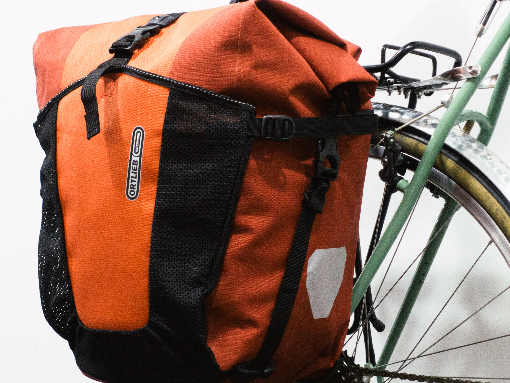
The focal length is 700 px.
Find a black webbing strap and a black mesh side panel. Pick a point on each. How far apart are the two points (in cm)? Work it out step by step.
Black webbing strap: at (294, 261), depth ≈ 75.8 cm
Black mesh side panel: at (181, 253), depth ≈ 74.5 cm
Offset in the image plane ≈ 12.3 cm
Depth offset = 75.8 − 74.5 = 1.3 cm
Straight-line distance = √(offset in the image plane² + depth offset²) = √(12.3² + 1.3²) = 12.4 cm
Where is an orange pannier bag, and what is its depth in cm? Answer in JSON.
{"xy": [200, 196], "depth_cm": 73.7}
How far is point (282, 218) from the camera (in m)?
0.755
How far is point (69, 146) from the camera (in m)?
0.833
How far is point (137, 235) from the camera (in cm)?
76.0
